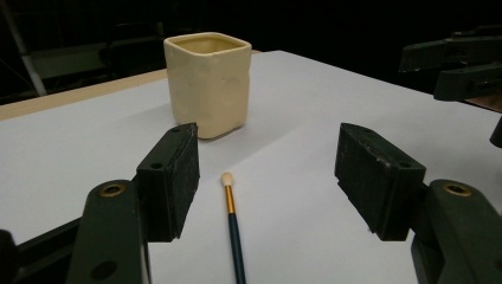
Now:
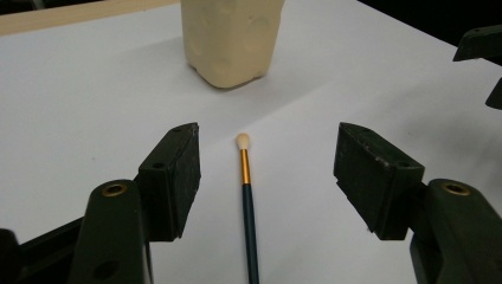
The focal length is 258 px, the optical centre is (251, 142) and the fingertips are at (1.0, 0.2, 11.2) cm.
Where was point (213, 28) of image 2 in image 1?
[194, 89]
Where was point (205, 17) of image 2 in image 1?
[187, 81]
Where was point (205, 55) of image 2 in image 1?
[190, 112]
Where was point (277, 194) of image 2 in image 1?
[261, 220]
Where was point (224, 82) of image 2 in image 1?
[208, 133]
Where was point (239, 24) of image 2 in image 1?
[215, 84]
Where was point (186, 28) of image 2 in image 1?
[172, 93]
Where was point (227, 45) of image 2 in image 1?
[207, 101]
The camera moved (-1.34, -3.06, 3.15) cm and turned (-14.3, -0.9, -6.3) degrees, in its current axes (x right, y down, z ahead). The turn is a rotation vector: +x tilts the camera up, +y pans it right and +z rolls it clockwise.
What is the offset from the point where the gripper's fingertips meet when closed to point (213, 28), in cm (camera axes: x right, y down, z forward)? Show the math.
Match in image 1: (194, 89)
Lens distortion: small
Corrected for the turn = (194, 89) rotated by (14.3, 0.9, 6.3) degrees = (204, 11)
Shift in y = 11 − 28 = -17 px
Pixels from centre = 11 − 142 = -131 px
Depth = (focal length × move down − pixels from centre × move ahead) ÷ shift = (258 × (-3.06) − (-131) × 3.15) ÷ (-17) = (-789.48 − (-412.65)) ÷ (-17) = -376.83 ÷ (-17) = 22.2 cm
Right of the camera = (x − centre x) × depth ÷ focal length = (213 − 251) × 22.2 ÷ 258 = -3.3 cm
Down from the camera = (y − centre y) × depth ÷ focal length = (28 − 142) × 22.2 ÷ 258 = -9.8 cm
Offset = (right, down, depth) − fingertips = (-3.3, -9.8, 22.2) − (1.0, 0.2, 11.2) = (-4.3, -10.0, 11.0) cm
Between the fingers? no
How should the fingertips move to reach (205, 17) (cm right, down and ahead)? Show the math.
Match in image 1: (187, 81)
Lens distortion: small, but the point shifts too little to triangulate reliably
Estimated depth ≈ 22.6 cm
Right of the camera = (x − centre x) × depth ÷ focal length = (205 − 251) × 22.6 ÷ 258 = -4.0 cm
Down from the camera = (y − centre y) × depth ÷ focal length = (17 − 142) × 22.6 ÷ 258 = -10.9 cm
Offset = (right, down, depth) − fingertips = (-4.0, -10.9, 22.6) − (1.0, 0.2, 11.2) = (-5.0, -11.1, 11.4) cm
Between the fingers? no
